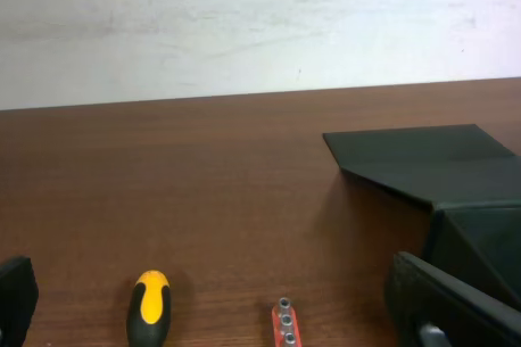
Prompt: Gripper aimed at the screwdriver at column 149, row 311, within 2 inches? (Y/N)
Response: N

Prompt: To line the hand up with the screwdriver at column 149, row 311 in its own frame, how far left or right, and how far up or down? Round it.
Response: left by 4 centimeters, then down by 14 centimeters

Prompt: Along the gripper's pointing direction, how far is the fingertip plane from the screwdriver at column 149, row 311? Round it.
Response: 10 centimeters

